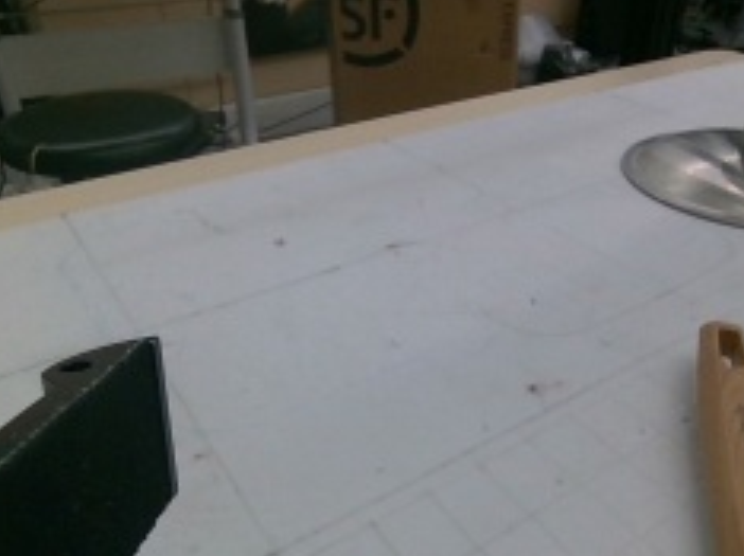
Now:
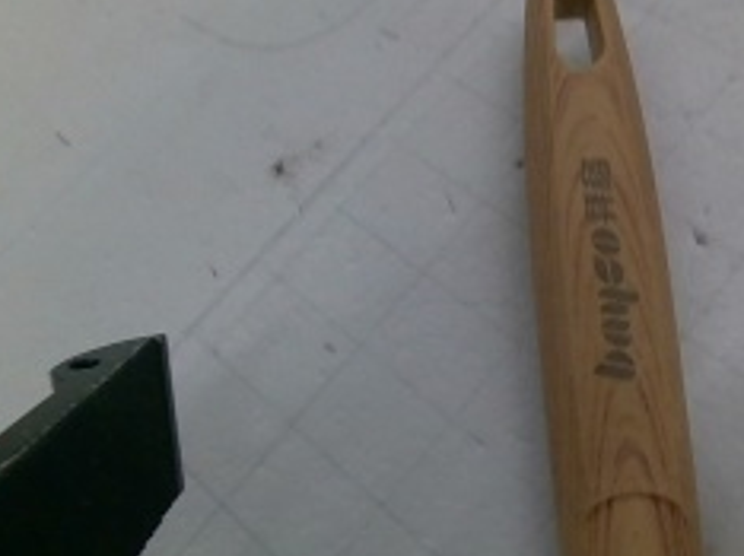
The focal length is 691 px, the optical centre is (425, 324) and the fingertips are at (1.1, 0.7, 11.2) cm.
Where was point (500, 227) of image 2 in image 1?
[673, 447]
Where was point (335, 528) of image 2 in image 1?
out of view
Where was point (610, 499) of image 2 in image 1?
out of view
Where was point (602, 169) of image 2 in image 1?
out of view
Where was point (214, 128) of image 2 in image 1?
[493, 361]
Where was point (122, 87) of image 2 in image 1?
[436, 329]
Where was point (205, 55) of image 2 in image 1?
[490, 327]
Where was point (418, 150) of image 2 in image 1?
[622, 400]
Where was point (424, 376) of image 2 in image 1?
[621, 510]
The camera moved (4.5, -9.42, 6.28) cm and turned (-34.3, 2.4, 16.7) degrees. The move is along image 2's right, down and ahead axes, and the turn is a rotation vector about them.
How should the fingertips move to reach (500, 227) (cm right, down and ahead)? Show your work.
In image 1: (673, 447)
Lens distortion: small
Corrected for the turn = (673, 447) rotated by (34.3, -2.4, -16.7) degrees = (628, -64)
Shift in y = -64 - 227 = -291 px
Pixels from centre = -64 - 324 = -388 px
Depth = (focal length * move down - pixels from centre * move ahead) / shift = (691 * (-9.42) - (-388) * 6.28) / (-291) = (-6509.22 - (-2436.64)) / (-291) = -4072.58 / (-291) = 14.0 cm
Right of the camera = (x - centre x) * depth / focal length = (500 - 425) * 14.0 / 691 = 1.5 cm
Down from the camera = (y - centre y) * depth / focal length = (227 - 324) * 14.0 / 691 = -2.0 cm
Offset = (right, down, depth) - fingertips = (1.5, -2.0, 14.0) - (1.1, 0.7, 11.2) = (0.4, -2.7, 2.8) cm
Is that point where the fingertips would close? no
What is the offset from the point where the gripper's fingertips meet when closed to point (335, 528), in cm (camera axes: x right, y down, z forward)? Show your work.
In image 1: out of view, so can't triangulate
Depth by eye ≈ 12.5 cm
Right of the camera = (x - centre x) * depth / focal length = (335 - 425) * 12.5 / 691 = -1.6 cm
Down from the camera = (y - centre y) * depth / focal length = (528 - 324) * 12.5 / 691 = 3.7 cm
Offset = (right, down, depth) - fingertips = (-1.6, 3.7, 12.5) - (1.1, 0.7, 11.2) = (-2.7, 3.0, 1.3) cm
Is that point where the fingertips would close? no
